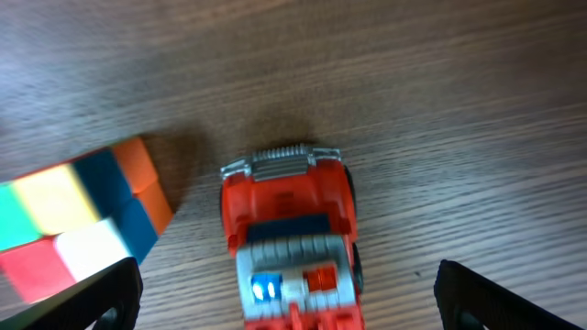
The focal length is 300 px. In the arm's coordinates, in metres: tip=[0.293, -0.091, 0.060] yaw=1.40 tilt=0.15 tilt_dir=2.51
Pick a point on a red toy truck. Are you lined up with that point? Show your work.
Red toy truck: at (293, 257)
Spot straight below the gripper: (289, 265)
Gap right in the image ≈ 0.002 m
Gap up in the image ≈ 0.001 m
Image right, in the arm's axes = (cos(yaw), sin(yaw)) = (cos(1.40), sin(1.40)) = (0.170, 0.985)
Image up, in the arm's axes = (-sin(yaw), cos(yaw)) = (-0.985, 0.170)
Move = gap right × image right + gap up × image up = 0.002 × (0.170, 0.985) + 0.001 × (-0.985, 0.170) = (-0.001, 0.002) m
New position = tip + move = (0.293, -0.091) + (-0.001, 0.002) = (0.292, -0.089) m
Length of the move = √((-0.001)² + 0.002²) = 0.002 m
Lined up (within 0.02 m)? 0.002 < 0.02, so yes
